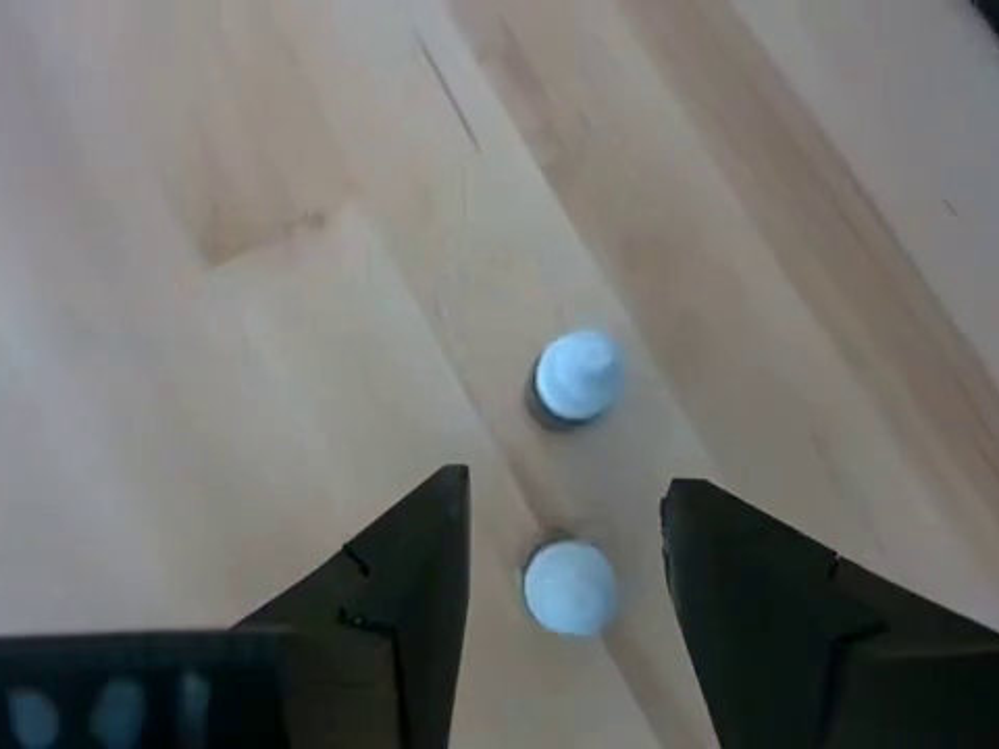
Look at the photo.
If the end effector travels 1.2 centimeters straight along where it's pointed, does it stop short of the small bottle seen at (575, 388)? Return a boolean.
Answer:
True
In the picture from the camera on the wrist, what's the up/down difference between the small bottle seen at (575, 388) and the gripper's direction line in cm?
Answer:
0.8 centimeters up.
